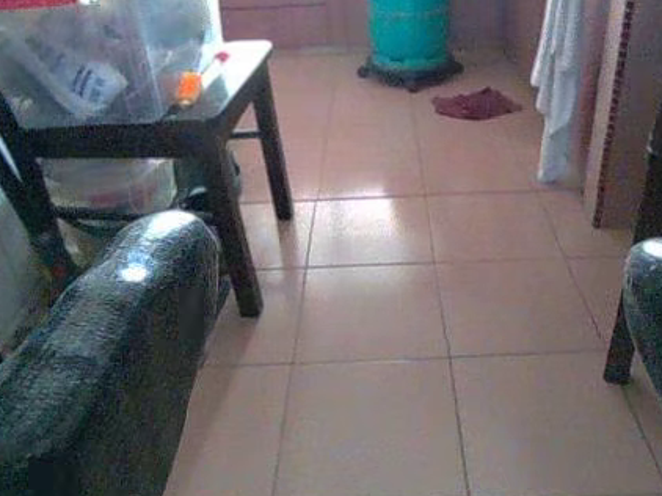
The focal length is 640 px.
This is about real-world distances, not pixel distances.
Going straight from the point at [236, 266] to the point at [21, 286] covers 417mm.
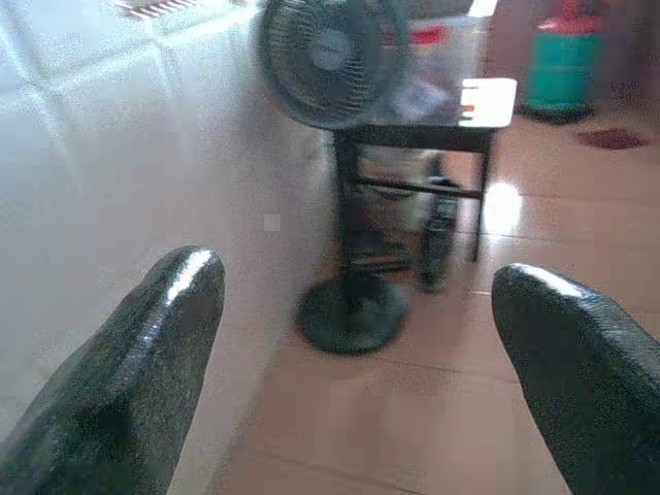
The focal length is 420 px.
Going straight from the point at [95, 42] to the point at [176, 52] covers 140mm.
